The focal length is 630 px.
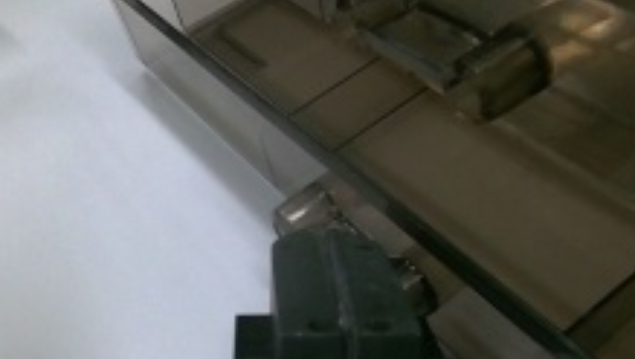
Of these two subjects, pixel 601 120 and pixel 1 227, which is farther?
pixel 1 227

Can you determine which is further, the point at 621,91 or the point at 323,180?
the point at 323,180

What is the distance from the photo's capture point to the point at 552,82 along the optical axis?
0.283ft

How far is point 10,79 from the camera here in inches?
8.36

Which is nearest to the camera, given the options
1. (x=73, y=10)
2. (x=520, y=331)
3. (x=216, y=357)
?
(x=520, y=331)

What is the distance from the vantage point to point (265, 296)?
13.4 centimetres

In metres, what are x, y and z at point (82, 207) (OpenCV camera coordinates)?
(-0.062, 0.007, 0.163)

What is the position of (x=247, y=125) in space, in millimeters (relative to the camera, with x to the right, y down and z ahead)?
(-16, -12, 143)

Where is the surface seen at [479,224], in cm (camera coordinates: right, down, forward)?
(3.4, 1.0, 13.7)

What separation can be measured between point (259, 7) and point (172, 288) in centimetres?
10.0

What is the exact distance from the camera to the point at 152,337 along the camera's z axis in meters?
0.131

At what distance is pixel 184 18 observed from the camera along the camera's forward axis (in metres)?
0.193

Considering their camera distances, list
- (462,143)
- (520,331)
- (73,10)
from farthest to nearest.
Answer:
(73,10) → (462,143) → (520,331)

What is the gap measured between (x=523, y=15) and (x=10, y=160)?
153 millimetres

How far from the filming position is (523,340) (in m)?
0.076

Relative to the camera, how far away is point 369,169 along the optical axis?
15.3 centimetres

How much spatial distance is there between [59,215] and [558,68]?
128 mm

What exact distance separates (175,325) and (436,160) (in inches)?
2.78

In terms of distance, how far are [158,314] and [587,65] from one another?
3.83 inches

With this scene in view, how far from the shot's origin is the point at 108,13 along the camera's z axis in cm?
22.8

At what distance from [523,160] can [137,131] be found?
0.340ft

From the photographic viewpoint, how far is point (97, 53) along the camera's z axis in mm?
211

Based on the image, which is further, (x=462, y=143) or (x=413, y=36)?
(x=462, y=143)
